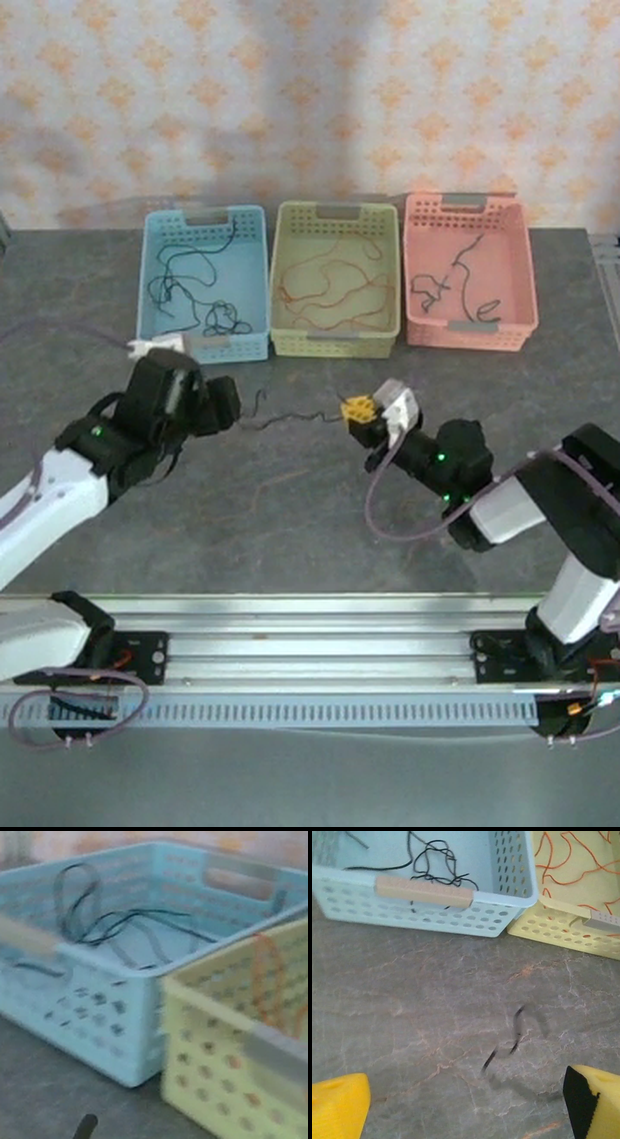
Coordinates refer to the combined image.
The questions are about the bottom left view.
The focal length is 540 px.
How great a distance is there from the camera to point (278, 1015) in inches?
15.96

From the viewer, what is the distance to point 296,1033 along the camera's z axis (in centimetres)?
40.8

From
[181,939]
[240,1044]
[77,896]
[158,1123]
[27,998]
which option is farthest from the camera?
[181,939]

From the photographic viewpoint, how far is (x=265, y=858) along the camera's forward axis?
1.895 ft

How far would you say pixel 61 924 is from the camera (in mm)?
508

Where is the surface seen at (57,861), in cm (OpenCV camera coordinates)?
(-8.8, -11.1, 48.4)

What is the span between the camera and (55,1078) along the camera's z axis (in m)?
0.333

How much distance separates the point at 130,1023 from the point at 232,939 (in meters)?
0.087

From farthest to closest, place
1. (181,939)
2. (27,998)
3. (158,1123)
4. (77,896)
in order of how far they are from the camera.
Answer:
(181,939) → (77,896) → (27,998) → (158,1123)

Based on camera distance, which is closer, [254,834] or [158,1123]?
[158,1123]

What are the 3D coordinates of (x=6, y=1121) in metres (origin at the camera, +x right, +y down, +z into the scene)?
(-0.083, 0.077, 0.294)

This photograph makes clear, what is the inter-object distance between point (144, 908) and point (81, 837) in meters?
0.209

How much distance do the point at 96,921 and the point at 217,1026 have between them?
0.302 metres

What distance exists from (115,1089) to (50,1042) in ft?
0.215

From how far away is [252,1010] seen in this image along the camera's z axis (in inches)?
14.79

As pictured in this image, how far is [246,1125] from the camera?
0.283 meters

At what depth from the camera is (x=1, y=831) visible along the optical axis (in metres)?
0.800

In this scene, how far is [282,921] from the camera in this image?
39.3cm

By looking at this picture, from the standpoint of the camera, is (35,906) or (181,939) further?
(181,939)

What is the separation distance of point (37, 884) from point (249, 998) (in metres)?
0.217

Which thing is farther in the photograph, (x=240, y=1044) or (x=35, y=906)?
(x=35, y=906)

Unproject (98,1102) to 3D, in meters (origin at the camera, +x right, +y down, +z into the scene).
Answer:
(-0.033, 0.070, 0.319)

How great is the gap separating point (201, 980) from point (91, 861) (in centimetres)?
24.6
